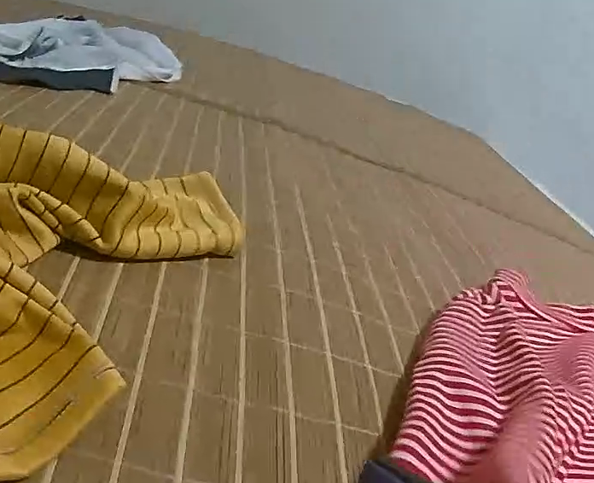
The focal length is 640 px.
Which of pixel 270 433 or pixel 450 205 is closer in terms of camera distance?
pixel 270 433

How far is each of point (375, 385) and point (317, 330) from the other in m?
0.059

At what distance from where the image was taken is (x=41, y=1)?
1602 mm

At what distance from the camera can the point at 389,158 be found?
108.4 centimetres

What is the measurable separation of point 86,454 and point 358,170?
0.713 m

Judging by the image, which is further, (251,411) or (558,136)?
(558,136)

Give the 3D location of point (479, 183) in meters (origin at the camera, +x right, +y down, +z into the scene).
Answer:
(0.355, -0.118, 1.210)

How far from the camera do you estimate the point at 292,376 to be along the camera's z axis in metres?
0.386

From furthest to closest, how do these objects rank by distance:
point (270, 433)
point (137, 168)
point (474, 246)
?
point (474, 246) → point (137, 168) → point (270, 433)

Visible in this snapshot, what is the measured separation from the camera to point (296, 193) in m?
0.715

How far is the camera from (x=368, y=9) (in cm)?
182.8

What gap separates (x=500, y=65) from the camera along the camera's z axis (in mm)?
1916

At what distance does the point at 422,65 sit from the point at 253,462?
1.771m

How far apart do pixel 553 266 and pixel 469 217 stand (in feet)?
0.479

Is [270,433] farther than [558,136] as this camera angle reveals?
No

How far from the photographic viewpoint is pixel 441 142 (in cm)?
149.8

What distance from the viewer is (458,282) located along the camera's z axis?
660mm

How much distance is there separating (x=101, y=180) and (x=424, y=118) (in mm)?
1517

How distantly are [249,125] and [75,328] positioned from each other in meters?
0.656

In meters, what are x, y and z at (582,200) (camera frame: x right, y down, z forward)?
(1.014, -0.171, 2.111)

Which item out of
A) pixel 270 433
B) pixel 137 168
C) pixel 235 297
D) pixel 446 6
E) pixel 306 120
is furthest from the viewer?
pixel 446 6

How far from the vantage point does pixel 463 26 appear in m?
1.863

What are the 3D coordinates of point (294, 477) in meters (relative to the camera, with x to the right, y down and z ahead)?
(0.001, 0.118, 0.310)
